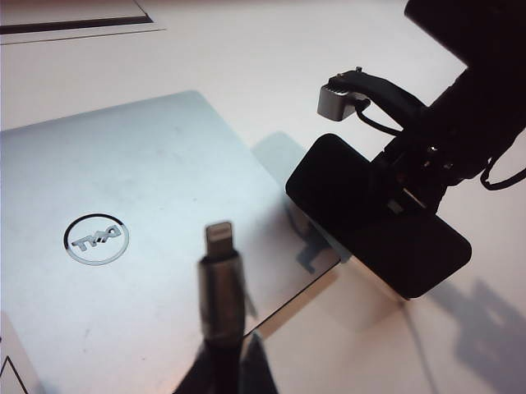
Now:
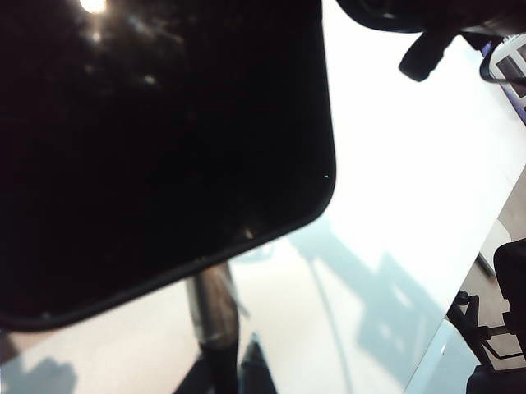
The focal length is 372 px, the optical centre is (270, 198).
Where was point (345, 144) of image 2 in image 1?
hidden
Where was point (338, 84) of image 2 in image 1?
hidden
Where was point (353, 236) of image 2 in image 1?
hidden
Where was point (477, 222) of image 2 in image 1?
out of view
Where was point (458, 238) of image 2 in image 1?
out of view
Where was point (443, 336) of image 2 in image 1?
out of view
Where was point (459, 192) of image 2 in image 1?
out of view
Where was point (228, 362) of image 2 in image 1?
on the gripper
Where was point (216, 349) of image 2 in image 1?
on the gripper
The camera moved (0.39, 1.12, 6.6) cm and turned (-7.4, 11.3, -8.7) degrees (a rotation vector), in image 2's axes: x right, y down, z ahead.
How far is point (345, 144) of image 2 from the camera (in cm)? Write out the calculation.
In image 1: hidden, so can't triangulate
Depth ≈ 41.0 cm
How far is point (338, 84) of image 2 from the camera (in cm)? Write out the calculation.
In image 1: hidden, so can't triangulate
Depth ≈ 45.5 cm
